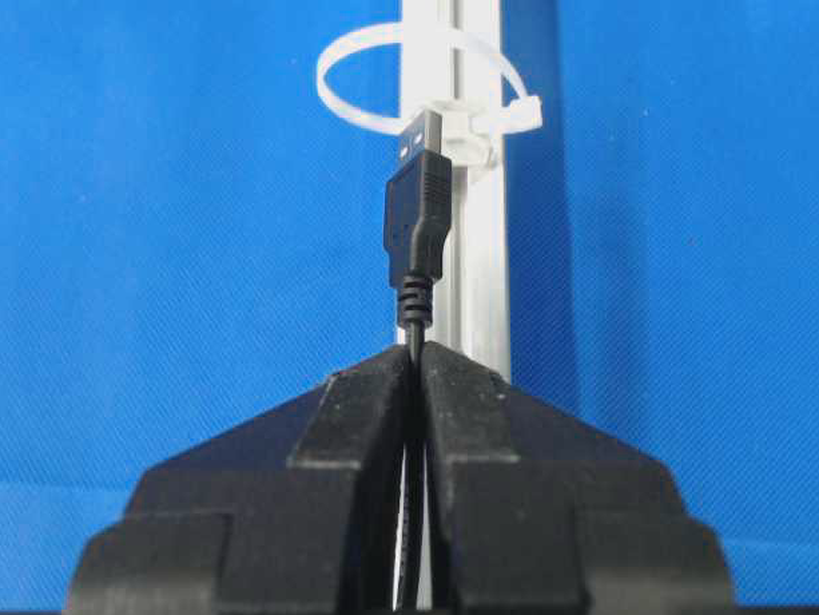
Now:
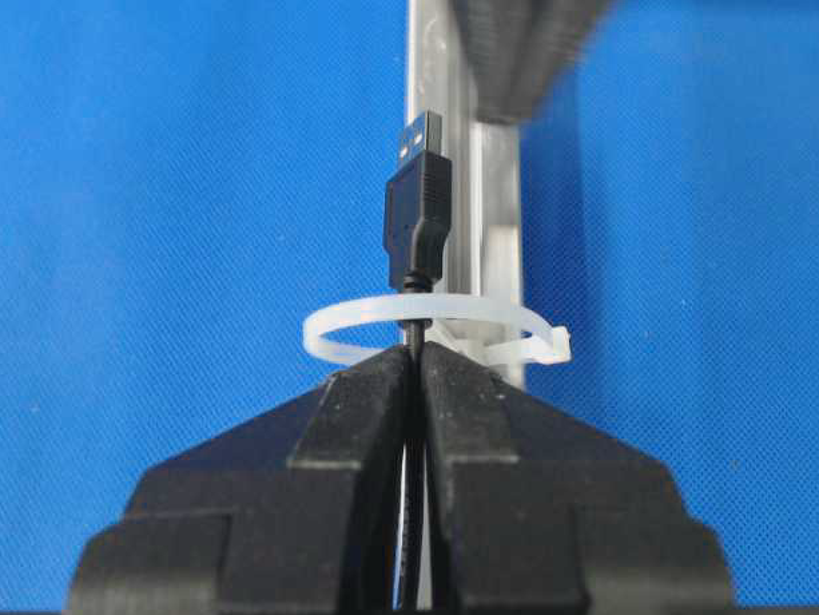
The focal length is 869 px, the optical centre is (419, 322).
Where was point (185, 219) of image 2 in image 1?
[211, 50]
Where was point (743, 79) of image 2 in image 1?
out of view
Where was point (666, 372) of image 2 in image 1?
[630, 170]
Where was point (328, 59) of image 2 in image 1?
out of view
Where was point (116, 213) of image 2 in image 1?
[152, 45]
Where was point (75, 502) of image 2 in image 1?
[121, 273]
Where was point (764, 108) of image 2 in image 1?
out of view
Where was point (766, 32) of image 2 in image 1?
out of view
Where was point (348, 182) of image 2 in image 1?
[353, 19]
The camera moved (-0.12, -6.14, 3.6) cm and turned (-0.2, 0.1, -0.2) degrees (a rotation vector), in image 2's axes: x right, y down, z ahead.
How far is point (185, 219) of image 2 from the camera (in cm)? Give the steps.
Match in image 1: (211, 50)
Lens distortion: small
Without the rotation = (211, 50) rotated by (0.2, -0.1, 0.2) degrees = (210, 46)
Parallax in y = 46 - 219 = -173 px
Pixels from centre = 46 - 322 = -276 px
Depth = (focal length * move down - pixels from centre * move ahead) / parallax = (869 * (-6.14) - (-276) * 3.6) / (-173) = (-5335.66 - (-993.6)) / (-173) = -4342.06 / (-173) = 25.1 cm
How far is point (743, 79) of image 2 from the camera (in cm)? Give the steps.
Match in image 1: out of view, so can't triangulate
Estimated depth ≈ 26.7 cm
